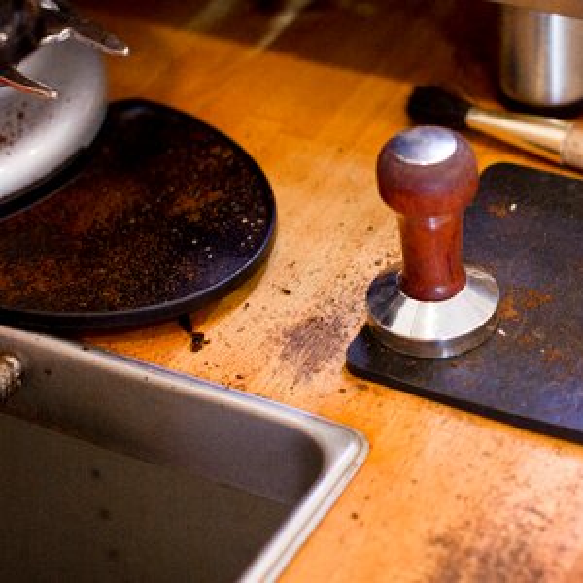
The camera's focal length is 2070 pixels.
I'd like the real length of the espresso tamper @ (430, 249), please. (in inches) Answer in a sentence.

It's about 4 inches long.

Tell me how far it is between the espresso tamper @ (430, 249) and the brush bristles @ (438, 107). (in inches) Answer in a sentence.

It comes to 7 inches.

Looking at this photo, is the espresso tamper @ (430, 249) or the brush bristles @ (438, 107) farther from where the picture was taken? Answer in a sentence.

The brush bristles lies farther out.

